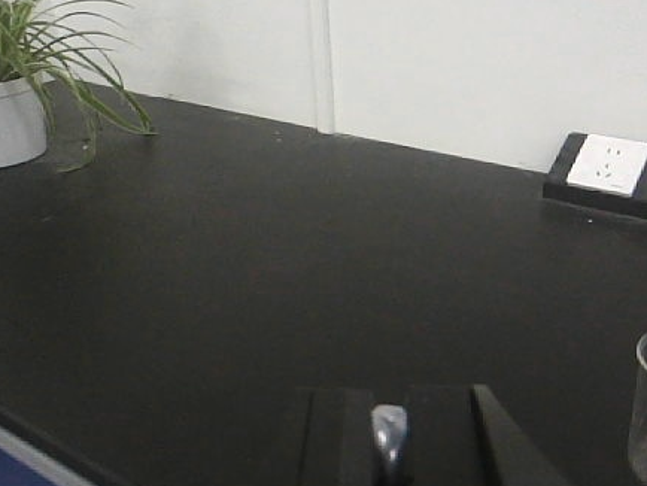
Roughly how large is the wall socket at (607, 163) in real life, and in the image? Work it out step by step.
Physical size ≈ 8.3 cm
Endpoints: (577, 158), (641, 170)
Size in the image = √((641 - 577)² + (170 - 158)²) = 65 px
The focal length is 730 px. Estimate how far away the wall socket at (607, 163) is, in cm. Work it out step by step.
Distance = focal length × physical size / size in the image = 730 × 8.3 / 65 = 93.2 cm
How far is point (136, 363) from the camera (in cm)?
66.2
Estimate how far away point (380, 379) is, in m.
0.630
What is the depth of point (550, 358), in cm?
65.1
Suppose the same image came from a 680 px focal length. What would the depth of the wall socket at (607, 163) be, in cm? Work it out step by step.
Distance = focal length × physical size / size in the image = 680 × 8.3 / 65 = 86.8 cm
